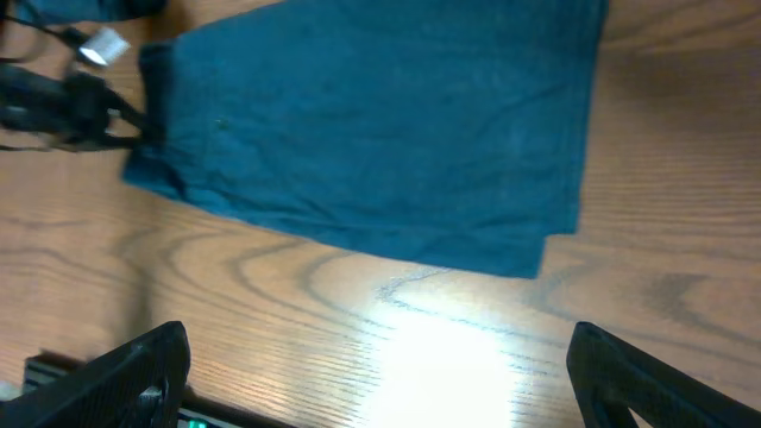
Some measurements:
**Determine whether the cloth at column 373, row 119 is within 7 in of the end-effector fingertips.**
Nope.

